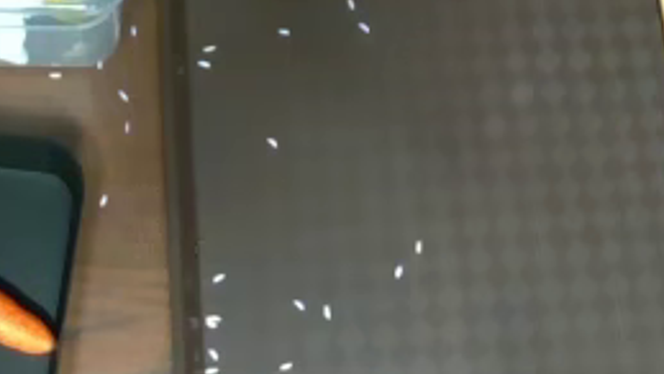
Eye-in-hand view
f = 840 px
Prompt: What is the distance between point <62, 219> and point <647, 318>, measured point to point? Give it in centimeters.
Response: Somewhere around 30.2 centimeters.

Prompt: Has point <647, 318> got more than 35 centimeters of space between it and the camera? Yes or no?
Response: yes

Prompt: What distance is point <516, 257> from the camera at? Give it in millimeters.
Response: Point <516, 257> sits about 448 millimeters away.

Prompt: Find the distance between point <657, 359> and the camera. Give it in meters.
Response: Its depth is about 0.450 meters.

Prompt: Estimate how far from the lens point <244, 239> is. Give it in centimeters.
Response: The depth is 42.5 centimeters.

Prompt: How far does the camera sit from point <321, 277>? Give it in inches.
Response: Around 16.8 inches.

